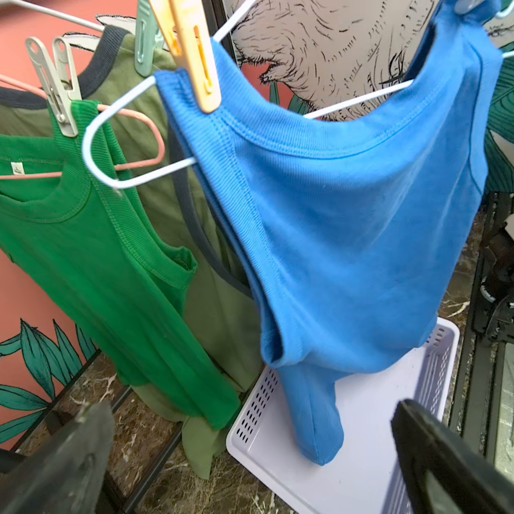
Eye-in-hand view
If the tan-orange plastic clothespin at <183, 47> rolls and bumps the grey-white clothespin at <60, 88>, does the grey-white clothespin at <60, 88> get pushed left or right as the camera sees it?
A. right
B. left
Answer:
B
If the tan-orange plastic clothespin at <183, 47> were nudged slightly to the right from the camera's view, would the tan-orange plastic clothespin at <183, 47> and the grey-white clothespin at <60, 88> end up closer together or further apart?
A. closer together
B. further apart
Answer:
B
